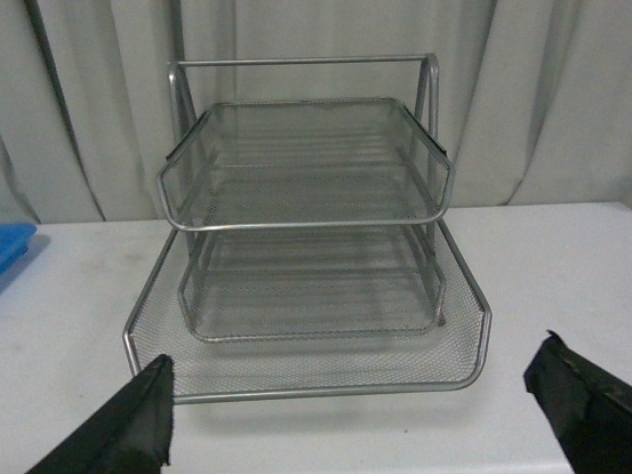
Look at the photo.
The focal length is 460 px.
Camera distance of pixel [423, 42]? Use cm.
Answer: 63.4 centimetres
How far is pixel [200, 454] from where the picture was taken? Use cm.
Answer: 36.5 centimetres
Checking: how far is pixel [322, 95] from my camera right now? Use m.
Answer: 0.661 metres
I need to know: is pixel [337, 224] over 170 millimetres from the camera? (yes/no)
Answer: Yes
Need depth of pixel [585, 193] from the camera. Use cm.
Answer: 75.4 centimetres
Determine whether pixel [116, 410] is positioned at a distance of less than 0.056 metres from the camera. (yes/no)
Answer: No
